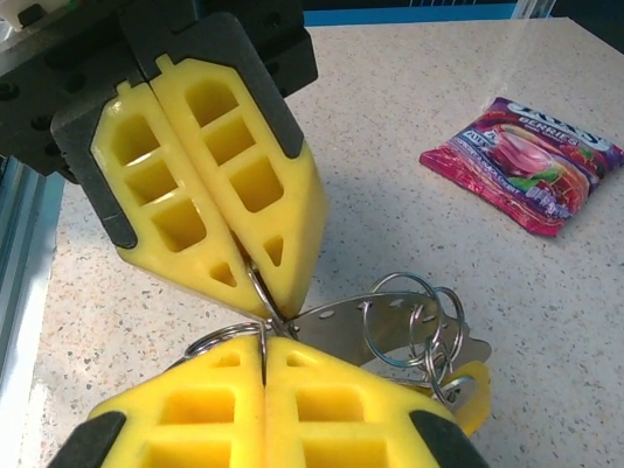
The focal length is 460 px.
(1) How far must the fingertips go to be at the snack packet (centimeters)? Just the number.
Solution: 38.9
